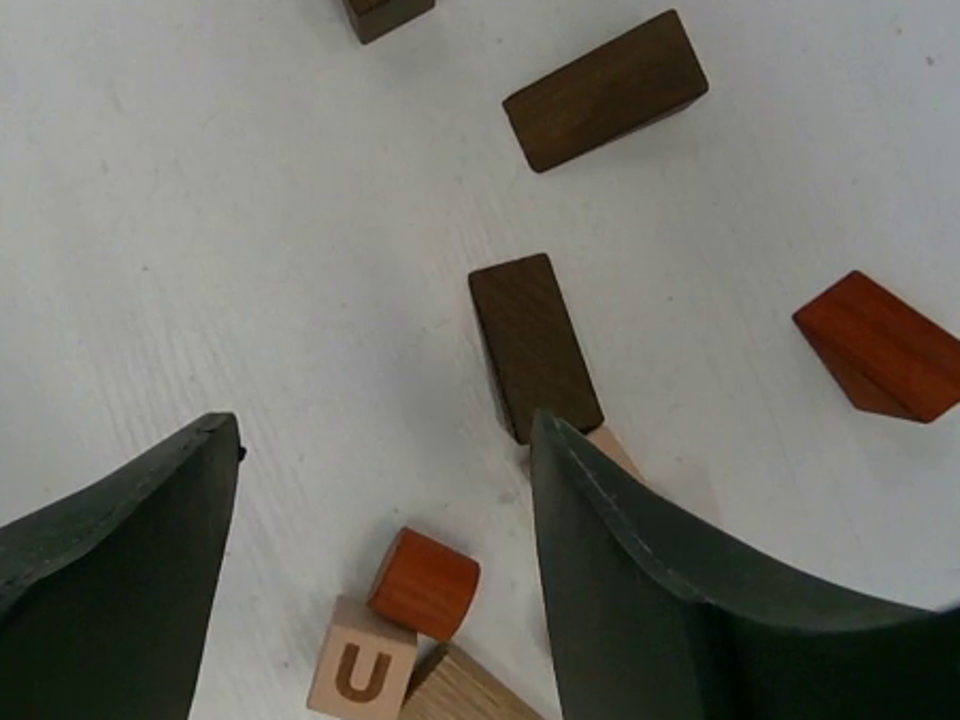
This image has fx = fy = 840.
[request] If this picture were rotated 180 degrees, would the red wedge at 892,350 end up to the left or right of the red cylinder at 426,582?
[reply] Left.
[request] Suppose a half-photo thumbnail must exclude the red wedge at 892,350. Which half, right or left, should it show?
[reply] Left.
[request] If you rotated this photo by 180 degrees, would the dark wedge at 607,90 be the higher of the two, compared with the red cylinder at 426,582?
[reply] No.
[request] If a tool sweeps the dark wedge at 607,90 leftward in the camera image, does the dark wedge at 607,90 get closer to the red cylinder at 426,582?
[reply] Yes.
